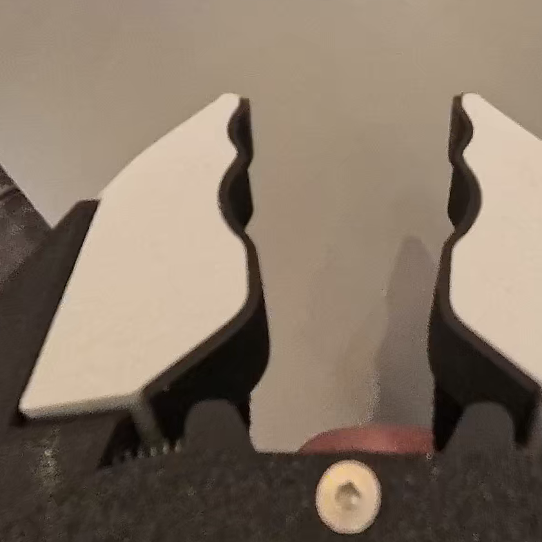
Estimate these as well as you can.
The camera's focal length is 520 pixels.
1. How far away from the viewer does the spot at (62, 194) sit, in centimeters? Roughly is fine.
26 centimeters
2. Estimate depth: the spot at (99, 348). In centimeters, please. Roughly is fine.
8 centimeters
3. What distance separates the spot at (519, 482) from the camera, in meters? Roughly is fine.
0.05 meters
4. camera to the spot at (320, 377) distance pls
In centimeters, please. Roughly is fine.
18 centimeters
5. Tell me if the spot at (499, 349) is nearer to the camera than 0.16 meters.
yes
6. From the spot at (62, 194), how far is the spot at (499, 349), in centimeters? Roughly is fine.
24 centimeters
